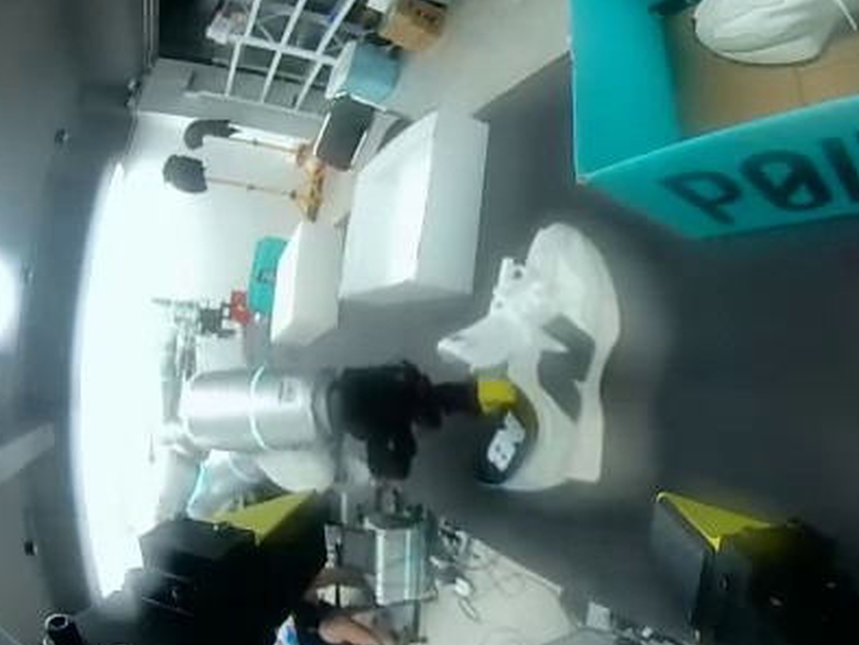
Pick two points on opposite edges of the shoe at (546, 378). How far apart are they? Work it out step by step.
Actual span ~ 24.4 cm
Endpoints: (508, 263), (581, 480)
Span in pixels = sqrt((581 - 508)**2 + (480 - 263)**2) = 229 px
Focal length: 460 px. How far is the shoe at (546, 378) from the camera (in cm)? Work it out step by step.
Depth = focal length * actual span / span in pixels = 460 * 24.4 / 229 = 49.0 cm
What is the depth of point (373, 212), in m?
0.897
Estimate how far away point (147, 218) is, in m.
3.545
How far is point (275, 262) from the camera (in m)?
1.843
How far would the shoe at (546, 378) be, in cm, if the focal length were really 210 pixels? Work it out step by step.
Depth = focal length * actual span / span in pixels = 210 * 24.4 / 229 = 22.4 cm
